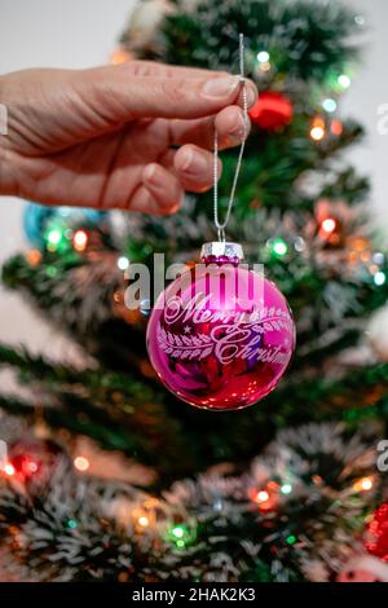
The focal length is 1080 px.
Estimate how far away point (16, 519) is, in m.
0.607
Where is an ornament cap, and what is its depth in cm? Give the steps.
Location: (221, 250)
Opposite edges: (201, 250), (242, 251)
Size in pixels = √((242 − 201)² + (251 − 250)²) = 41 px
True size ≈ 1.8 cm
Depth = focal length × true size ÷ size in pixels = 1080 × 1.8 ÷ 41 = 47.4 cm
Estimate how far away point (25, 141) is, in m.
0.585
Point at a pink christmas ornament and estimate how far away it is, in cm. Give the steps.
Location: (221, 333)
Opposite edges: (217, 409), (225, 243)
Size in pixels = √((225 − 217)² + (409 − 243)²) = 166 px
True size ≈ 6.9 cm
Depth = focal length × true size ÷ size in pixels = 1080 × 6.9 ÷ 166 = 44.9 cm
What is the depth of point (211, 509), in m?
0.621
